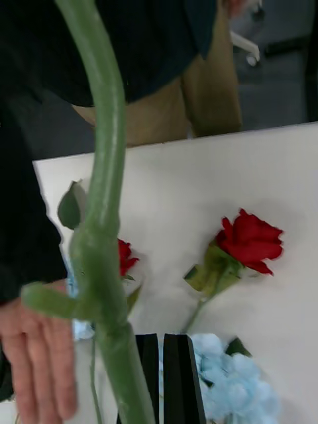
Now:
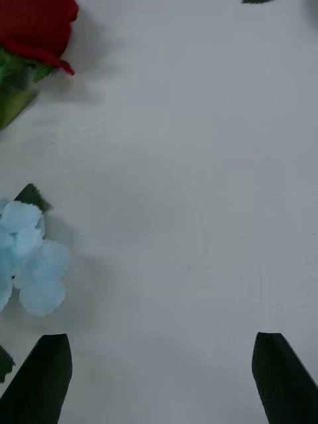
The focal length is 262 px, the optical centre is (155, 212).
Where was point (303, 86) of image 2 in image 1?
out of view
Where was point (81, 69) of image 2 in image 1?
[277, 272]
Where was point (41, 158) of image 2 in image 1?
[246, 322]
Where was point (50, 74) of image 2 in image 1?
[255, 270]
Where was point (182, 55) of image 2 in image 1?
out of view
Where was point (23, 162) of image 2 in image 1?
[233, 322]
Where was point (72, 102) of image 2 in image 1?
[270, 291]
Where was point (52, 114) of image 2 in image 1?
[255, 295]
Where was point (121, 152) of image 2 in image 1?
[305, 333]
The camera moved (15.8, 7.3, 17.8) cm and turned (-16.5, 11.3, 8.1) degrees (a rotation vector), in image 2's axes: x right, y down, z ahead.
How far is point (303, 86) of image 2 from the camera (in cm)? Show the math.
In image 1: out of view, so can't triangulate
Depth by eye ≈ 18.0 cm
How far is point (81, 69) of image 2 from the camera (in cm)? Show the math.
In image 1: (277, 272)
Lens distortion: small
Without the rotation = (277, 272) rotated by (16.5, -11.3, -8.1) degrees = (219, 181)
Disparity in x = 219 - 81 = 138 px
Pixels from centre = 219 - 155 = 64 px
Depth = (focal length * move right - pixels from centre * move ahead) / disparity = (262 * 15.8 - 64 * 17.8) / 138 = (4139.6 - 1139.2) / 138 = 3000.4 / 138 = 21.7 cm
